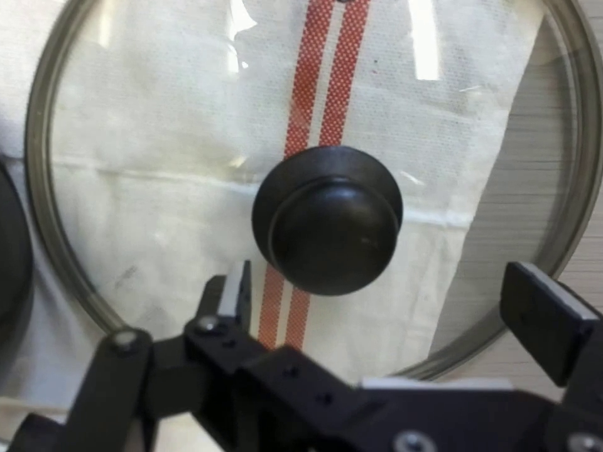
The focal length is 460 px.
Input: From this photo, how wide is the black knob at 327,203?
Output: 55 millimetres
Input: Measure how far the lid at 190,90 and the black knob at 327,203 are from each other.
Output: 79 millimetres
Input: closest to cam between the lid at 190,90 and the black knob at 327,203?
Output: The black knob
